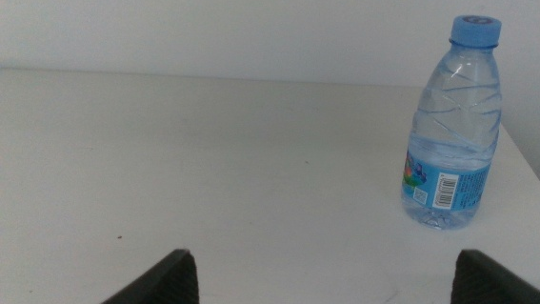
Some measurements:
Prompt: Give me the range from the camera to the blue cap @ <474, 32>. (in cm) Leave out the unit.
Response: 28.7

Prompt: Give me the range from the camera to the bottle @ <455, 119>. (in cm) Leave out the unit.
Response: 31.4

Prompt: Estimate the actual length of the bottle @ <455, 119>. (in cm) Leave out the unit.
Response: 16.7

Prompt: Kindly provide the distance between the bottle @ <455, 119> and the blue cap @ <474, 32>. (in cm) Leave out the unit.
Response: 6.1

